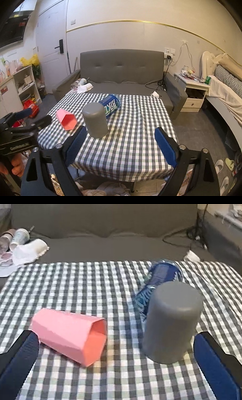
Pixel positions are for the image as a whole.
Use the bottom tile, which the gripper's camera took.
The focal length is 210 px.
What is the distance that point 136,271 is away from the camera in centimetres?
47.0

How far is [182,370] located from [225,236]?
0.898 metres

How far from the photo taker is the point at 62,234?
3.663ft

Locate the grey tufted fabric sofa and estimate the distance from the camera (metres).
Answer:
(104, 205), 1.066 metres

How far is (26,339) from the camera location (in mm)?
93

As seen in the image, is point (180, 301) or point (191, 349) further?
point (191, 349)

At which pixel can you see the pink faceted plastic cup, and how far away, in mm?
(73,335), 243 mm

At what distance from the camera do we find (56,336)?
0.825 ft

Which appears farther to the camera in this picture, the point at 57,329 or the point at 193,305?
the point at 57,329

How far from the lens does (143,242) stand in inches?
42.98

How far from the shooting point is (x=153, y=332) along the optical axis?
0.256 metres

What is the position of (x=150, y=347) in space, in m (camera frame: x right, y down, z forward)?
(0.041, 0.063, 0.273)

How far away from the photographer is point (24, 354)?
0.289 ft

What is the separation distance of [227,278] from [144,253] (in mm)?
572

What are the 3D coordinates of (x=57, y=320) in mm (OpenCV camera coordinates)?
(-84, 26, 262)

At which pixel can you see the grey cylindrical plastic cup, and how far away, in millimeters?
[172,322], 232 millimeters

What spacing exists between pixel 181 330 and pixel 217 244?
93.7 centimetres

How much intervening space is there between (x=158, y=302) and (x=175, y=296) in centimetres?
2.3

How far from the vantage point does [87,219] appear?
109.3 centimetres

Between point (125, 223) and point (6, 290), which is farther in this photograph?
point (125, 223)
